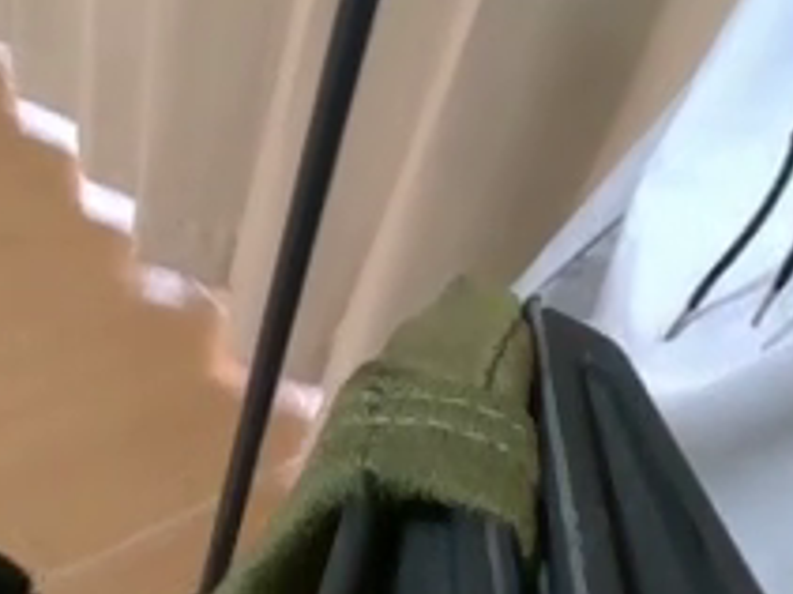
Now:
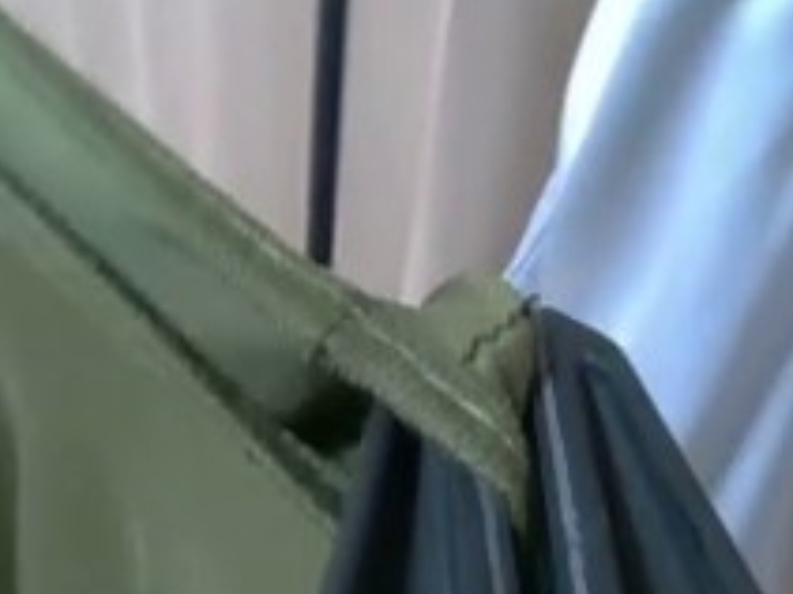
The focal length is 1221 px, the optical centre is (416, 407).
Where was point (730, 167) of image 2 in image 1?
out of view
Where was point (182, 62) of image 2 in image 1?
[151, 9]
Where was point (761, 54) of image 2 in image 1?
out of view
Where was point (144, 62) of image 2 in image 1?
out of view
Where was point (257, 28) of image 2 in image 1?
out of view
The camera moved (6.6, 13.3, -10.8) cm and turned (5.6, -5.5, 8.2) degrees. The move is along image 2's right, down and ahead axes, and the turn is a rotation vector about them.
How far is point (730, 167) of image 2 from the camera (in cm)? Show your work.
Same point in image 1: out of view, so can't triangulate
Depth by eye ~ 43.2 cm
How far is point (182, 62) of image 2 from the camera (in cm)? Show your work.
Same point in image 1: (151, 9)
Lens distortion: small
Corrected for the turn = (151, 9) rotated by (-5.6, 5.5, -8.2) degrees = (233, 174)
Parallax in y = 174 - 62 = 112 px
Pixels from centre = 174 - 407 = -233 px
Depth = (focal length * move down - pixels from centre * move ahead) / parallax = (1221 * 13.3 - (-233) * (-10.8)) / 112 = (16239.3 - 2516.4) / 112 = 13722.9 / 112 = 122.5 cm
